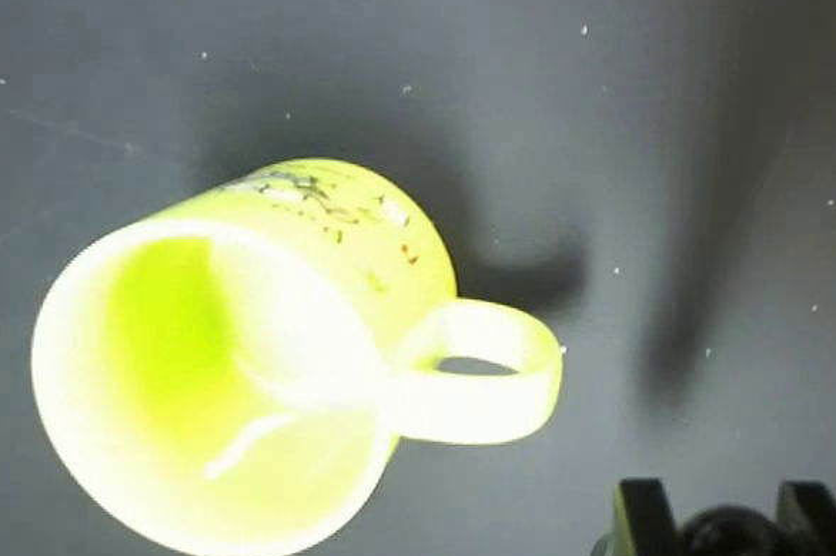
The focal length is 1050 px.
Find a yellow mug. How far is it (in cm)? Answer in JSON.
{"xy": [253, 322], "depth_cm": 33.0}
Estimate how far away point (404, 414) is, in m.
0.26
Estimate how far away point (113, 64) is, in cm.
31.1
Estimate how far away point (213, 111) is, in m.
0.31
